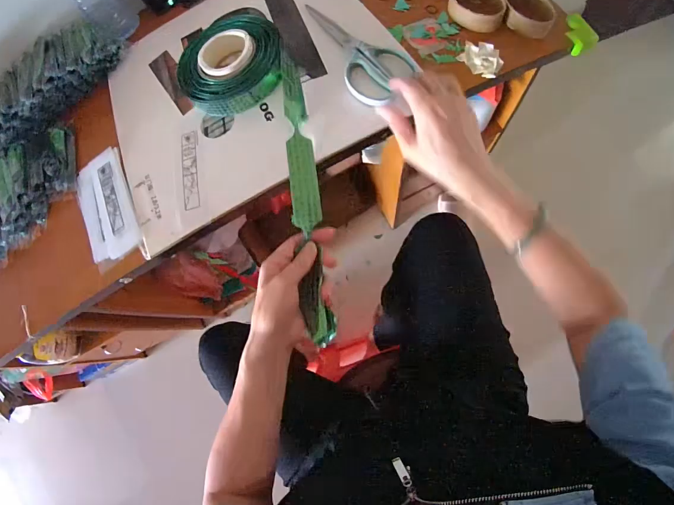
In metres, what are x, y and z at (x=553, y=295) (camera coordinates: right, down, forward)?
(0.205, 0.043, 0.301)

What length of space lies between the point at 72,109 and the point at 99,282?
1.026 feet

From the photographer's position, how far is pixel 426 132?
0.306 metres

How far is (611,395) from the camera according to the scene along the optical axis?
7.88 inches

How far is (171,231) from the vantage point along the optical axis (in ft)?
1.313

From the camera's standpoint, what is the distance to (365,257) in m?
1.123

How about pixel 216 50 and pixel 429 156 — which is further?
pixel 216 50

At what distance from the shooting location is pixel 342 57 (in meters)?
0.406

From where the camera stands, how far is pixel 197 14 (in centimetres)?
46.2

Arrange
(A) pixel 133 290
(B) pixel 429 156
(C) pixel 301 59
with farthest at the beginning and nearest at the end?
(A) pixel 133 290
(C) pixel 301 59
(B) pixel 429 156

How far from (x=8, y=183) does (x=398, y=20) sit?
654 mm

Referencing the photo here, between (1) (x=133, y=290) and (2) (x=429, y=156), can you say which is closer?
(2) (x=429, y=156)

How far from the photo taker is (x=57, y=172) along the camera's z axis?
1.376 feet

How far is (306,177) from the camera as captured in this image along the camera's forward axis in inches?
15.37

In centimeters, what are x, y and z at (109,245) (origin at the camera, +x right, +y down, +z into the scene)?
(-29.1, -0.6, 40.4)

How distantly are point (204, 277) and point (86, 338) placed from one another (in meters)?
0.355

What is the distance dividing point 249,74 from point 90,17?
36.6 centimetres

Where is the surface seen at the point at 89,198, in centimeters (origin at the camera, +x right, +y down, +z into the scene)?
(-34.4, -7.2, 42.1)

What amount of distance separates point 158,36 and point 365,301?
902 mm

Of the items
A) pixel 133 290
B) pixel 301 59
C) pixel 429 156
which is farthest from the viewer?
pixel 133 290

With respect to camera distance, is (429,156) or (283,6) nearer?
(429,156)

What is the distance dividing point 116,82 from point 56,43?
15.9 cm

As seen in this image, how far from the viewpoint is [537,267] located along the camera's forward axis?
30.2 centimetres
